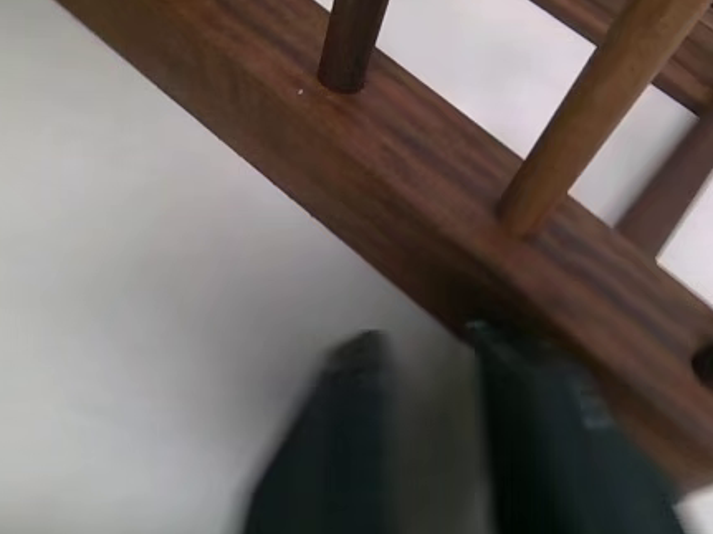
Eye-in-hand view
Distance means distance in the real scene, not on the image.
The straight-line distance between point (141, 296) and point (657, 372) is 82 mm.
Measured point to point, point (346, 376) and point (229, 410) are 32 mm apart.
Point (394, 172) lies at a distance from point (7, 271) of about 65 mm.
Point (141, 296) sits 111 mm from the camera.
Looking through the camera, point (578, 220) is about 104 mm away.
The distance from the camera to point (229, 410) is 102 mm.
The depth at point (657, 372) is 91 mm.
